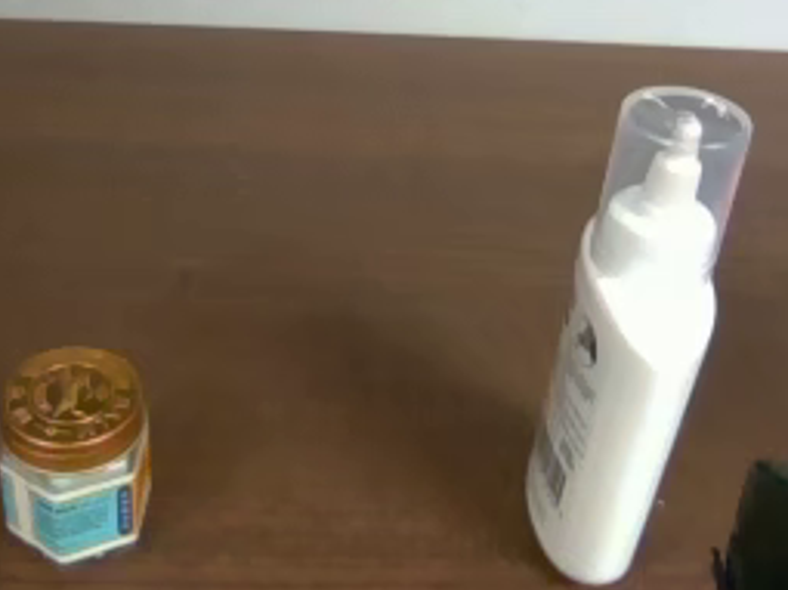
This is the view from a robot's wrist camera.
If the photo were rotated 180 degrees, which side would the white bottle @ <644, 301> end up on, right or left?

Left

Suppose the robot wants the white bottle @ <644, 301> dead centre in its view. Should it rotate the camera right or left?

Right

